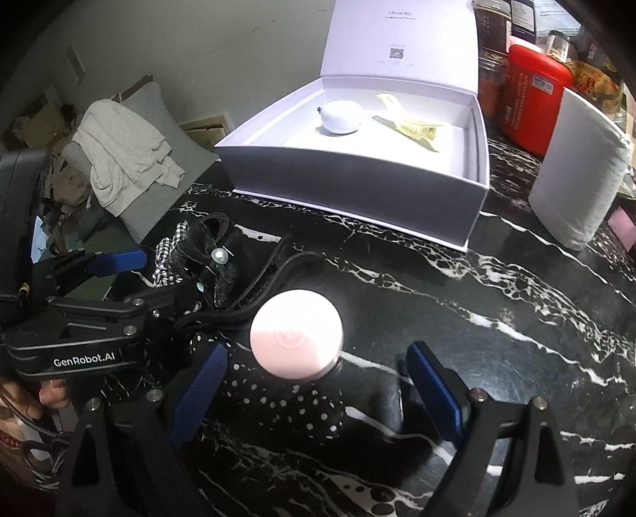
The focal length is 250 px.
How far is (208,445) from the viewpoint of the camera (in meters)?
0.115

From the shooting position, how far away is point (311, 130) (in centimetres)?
27.6

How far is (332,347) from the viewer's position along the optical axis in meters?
0.117

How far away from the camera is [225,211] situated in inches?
8.80

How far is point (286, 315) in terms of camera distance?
131 mm

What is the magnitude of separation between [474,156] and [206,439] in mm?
302

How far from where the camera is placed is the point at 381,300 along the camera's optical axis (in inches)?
5.83

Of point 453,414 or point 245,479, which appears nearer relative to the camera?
point 453,414

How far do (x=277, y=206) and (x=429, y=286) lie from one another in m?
0.143

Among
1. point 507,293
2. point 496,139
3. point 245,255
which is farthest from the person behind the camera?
point 496,139

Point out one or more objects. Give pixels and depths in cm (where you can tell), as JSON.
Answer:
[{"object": "open lavender box", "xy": [357, 186], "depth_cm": 15.9}, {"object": "red container", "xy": [528, 103]}, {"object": "white round case", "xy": [341, 117], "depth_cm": 23.4}, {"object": "round pink case", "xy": [296, 332], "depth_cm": 12.5}, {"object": "white paper roll", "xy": [580, 175]}]

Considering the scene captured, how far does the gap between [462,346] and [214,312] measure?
5.97 inches

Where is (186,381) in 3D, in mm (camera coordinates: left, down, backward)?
(48, 40, -76)

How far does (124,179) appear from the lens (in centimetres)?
56.7

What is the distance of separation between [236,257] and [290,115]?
0.198m

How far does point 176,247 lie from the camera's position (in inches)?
5.50

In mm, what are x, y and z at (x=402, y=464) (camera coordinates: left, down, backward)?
(-46, 100, -95)

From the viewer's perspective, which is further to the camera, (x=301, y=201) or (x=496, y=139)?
(x=496, y=139)
